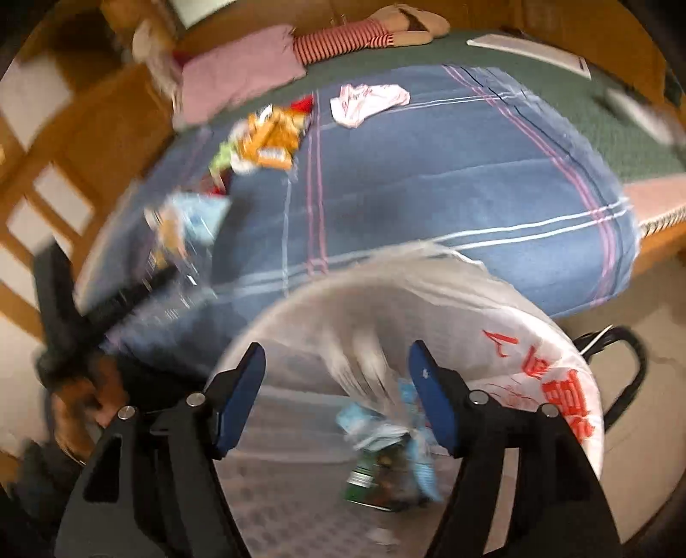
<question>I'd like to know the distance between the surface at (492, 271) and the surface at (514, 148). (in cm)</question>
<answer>around 20.5 cm</answer>
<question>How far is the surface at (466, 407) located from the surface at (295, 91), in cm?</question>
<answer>around 84.0 cm</answer>
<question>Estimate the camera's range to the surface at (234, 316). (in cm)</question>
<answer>around 27.2 cm</answer>
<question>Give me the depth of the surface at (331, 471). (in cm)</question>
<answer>around 23.7 cm</answer>
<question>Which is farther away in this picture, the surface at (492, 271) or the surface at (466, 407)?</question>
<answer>the surface at (492, 271)</answer>
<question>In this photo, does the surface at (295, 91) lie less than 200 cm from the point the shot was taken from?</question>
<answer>yes</answer>
